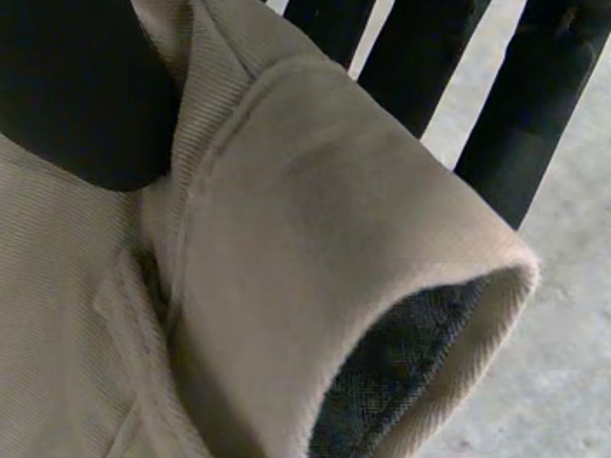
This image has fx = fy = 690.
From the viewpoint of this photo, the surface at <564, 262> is 0.662 metres away.
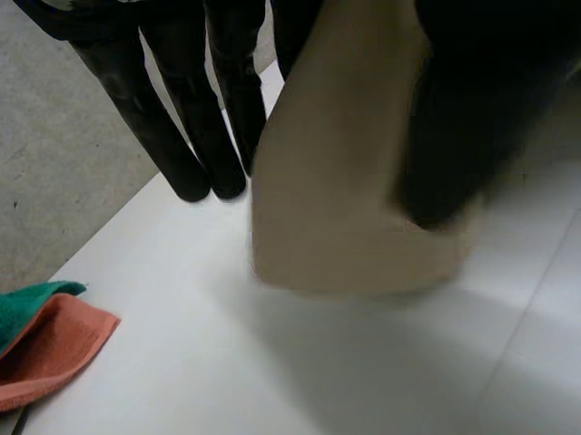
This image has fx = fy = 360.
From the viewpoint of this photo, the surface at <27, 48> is 0.446 metres away.
